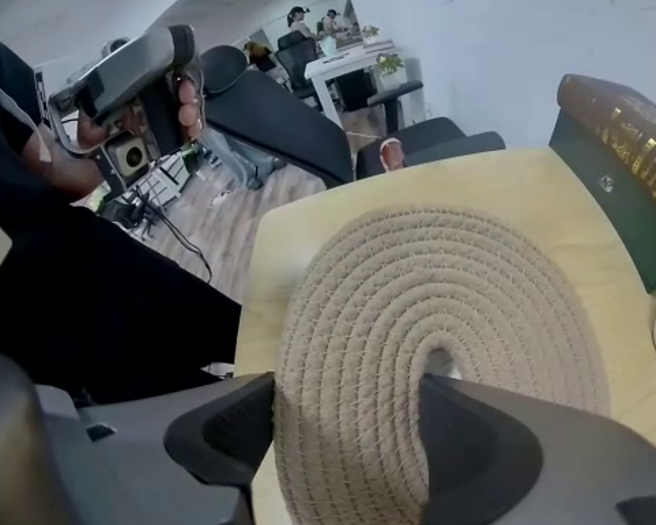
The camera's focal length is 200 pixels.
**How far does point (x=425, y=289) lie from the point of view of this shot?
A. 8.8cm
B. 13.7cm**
A

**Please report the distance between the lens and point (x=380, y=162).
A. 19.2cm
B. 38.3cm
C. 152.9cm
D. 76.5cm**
D

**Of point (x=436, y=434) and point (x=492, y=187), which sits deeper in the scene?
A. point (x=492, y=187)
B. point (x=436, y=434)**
A

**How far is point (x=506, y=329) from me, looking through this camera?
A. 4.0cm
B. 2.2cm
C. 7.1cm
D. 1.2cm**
C

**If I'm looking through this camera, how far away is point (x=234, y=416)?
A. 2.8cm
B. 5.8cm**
B

